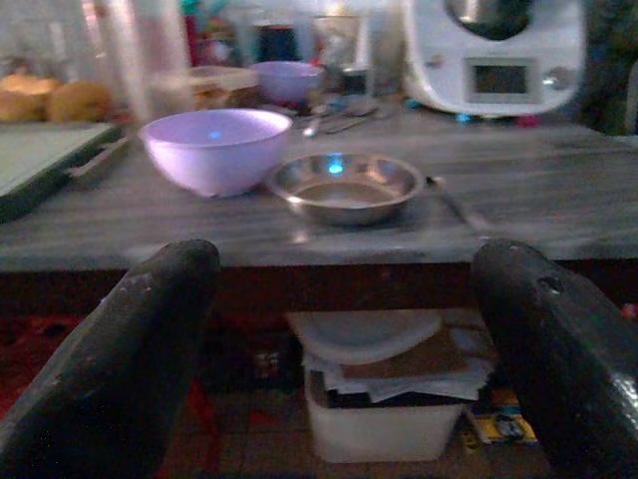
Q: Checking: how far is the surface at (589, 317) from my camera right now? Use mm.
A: Roughly 63 mm.
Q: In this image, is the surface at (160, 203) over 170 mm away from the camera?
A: Yep.
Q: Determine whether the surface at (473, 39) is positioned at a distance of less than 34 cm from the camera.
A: Nope.
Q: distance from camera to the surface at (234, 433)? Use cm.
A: Roughly 92.8 cm.
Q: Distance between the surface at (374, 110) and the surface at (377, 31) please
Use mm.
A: Roughly 206 mm.
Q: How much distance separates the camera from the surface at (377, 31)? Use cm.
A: Roughly 79.6 cm.
